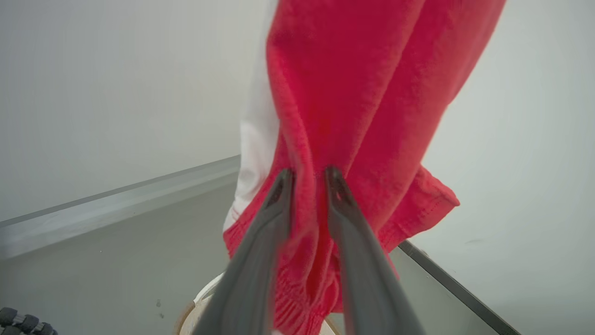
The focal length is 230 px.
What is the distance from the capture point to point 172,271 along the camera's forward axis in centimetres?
58.7

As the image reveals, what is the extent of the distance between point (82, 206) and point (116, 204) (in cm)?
8.0

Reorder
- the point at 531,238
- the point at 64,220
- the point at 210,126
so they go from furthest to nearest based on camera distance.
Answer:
the point at 210,126
the point at 64,220
the point at 531,238

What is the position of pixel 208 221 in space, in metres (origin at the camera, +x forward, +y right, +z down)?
(0.724, -0.277, 0.173)

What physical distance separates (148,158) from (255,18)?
55.1 cm

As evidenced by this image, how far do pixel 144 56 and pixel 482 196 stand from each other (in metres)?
0.91

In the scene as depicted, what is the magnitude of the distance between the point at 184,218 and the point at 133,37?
0.50 m

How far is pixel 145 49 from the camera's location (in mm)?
563

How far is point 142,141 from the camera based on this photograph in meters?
0.69

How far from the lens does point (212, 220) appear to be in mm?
732

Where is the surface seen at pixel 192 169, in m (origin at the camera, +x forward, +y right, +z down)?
(0.864, -0.392, 0.009)

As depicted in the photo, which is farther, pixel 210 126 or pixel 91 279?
pixel 210 126

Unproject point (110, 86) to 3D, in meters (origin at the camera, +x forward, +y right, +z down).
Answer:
(0.558, -0.461, -0.198)

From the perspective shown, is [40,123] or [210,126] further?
[210,126]

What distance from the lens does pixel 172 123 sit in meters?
0.71

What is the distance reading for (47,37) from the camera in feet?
1.44

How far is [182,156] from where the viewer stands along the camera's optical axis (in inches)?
31.76

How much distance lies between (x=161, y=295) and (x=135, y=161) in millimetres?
403

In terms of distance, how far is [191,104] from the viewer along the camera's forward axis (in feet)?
2.37

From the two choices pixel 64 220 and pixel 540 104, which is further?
pixel 64 220

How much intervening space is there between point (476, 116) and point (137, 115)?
87.0 cm

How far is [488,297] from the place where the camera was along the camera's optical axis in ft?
1.96

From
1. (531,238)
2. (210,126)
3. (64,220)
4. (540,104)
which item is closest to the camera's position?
(540,104)
